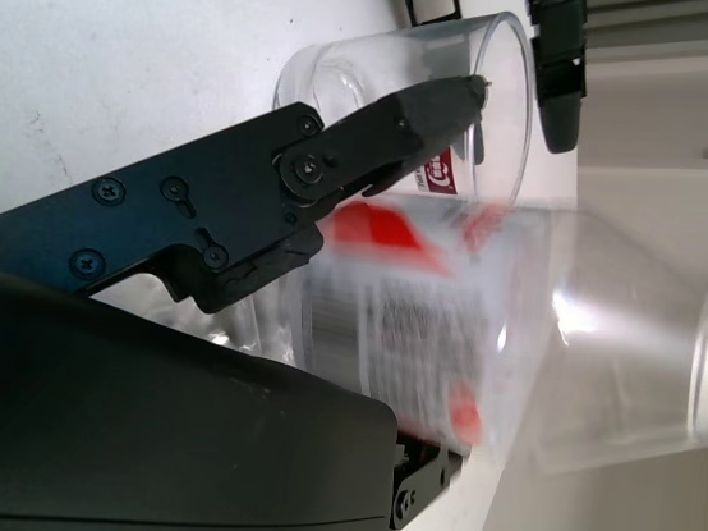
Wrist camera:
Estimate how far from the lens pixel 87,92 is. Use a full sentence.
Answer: The estimated depth of pixel 87,92 from the camera is 5.2 inches.
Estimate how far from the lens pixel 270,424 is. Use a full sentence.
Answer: The estimated depth of pixel 270,424 from the camera is 2.7 inches.
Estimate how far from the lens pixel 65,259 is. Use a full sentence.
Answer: The estimated depth of pixel 65,259 from the camera is 2.5 inches.
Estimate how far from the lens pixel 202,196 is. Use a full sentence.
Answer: The estimated depth of pixel 202,196 from the camera is 2.9 inches.
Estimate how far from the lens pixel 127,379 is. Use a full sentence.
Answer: The estimated depth of pixel 127,379 from the camera is 2.2 inches.
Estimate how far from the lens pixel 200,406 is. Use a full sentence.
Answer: The estimated depth of pixel 200,406 from the camera is 2.4 inches.
